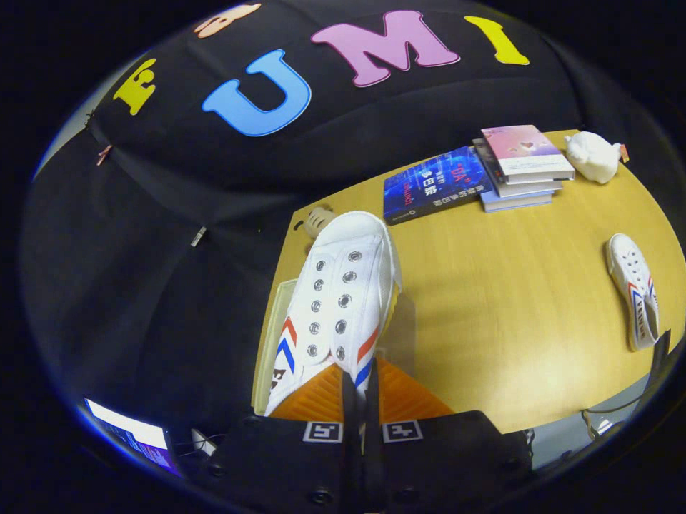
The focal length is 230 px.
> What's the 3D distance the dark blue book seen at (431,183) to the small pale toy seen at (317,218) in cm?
33.3
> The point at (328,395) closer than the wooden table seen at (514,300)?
Yes
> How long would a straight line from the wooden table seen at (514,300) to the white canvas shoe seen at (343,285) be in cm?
33.1
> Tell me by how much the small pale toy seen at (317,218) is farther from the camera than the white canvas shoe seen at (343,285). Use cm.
51.6
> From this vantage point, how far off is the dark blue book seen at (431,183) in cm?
50.1
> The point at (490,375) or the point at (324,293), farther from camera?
point at (490,375)
